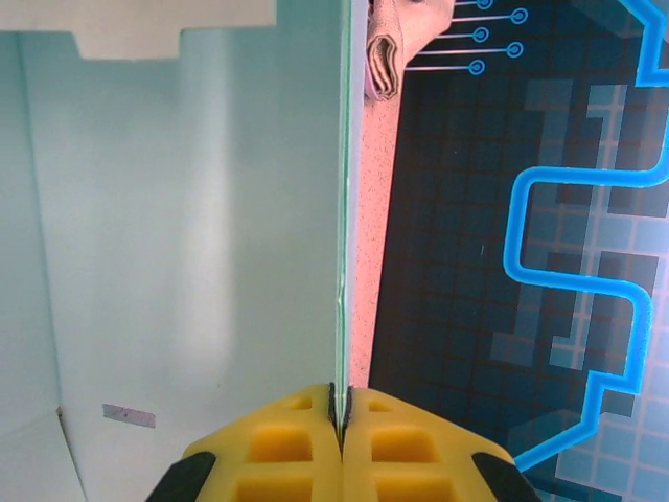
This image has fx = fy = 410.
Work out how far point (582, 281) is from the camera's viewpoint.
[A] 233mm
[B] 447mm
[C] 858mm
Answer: B
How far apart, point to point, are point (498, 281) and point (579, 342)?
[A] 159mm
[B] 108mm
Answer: B
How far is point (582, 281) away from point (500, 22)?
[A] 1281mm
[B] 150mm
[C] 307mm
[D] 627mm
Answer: C
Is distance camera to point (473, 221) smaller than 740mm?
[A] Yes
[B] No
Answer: A
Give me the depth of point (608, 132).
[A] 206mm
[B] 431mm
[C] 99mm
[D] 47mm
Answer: B
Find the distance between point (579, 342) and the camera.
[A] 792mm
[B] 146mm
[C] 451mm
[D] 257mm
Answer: C
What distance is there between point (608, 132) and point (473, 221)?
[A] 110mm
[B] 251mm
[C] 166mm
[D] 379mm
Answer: C
